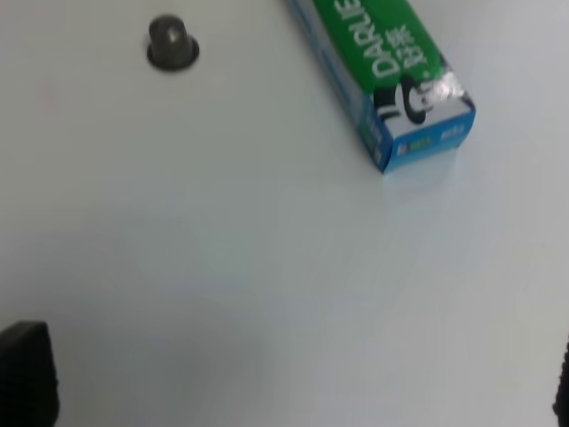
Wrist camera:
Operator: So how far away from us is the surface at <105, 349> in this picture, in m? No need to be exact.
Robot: 0.33 m
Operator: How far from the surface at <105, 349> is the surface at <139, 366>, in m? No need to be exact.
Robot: 0.02 m
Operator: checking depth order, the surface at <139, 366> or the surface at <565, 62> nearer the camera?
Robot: The surface at <139, 366>
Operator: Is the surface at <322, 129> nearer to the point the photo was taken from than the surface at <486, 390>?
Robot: No
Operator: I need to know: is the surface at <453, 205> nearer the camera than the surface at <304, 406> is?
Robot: No
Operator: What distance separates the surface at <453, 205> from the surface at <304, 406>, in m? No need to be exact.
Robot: 0.15 m
